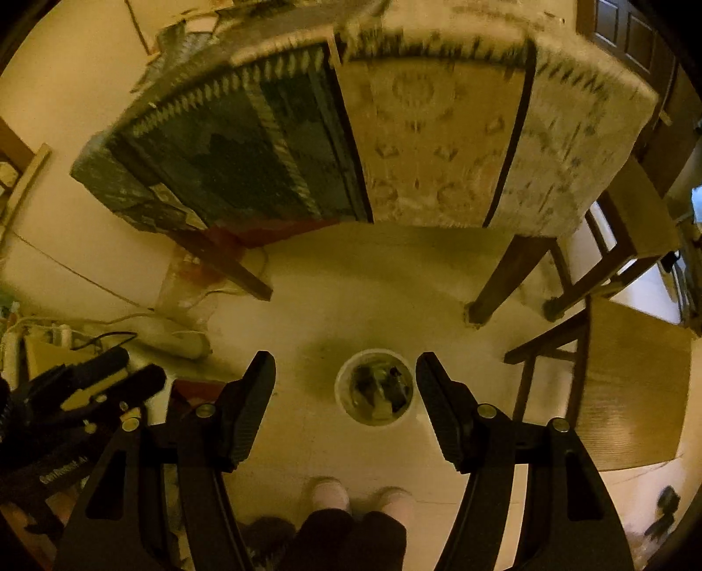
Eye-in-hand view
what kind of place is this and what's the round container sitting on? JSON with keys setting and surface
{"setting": "indoor room", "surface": "pale floor"}
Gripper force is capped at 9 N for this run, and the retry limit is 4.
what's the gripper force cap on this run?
9 N
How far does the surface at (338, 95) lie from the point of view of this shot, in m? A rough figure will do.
0.15
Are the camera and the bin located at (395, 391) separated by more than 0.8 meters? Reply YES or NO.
NO
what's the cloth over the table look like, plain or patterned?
patterned, in differently coloured panels
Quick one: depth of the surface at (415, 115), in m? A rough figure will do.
0.16
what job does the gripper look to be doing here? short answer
probably putting trash in a bin
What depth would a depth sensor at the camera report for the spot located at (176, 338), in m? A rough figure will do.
0.72
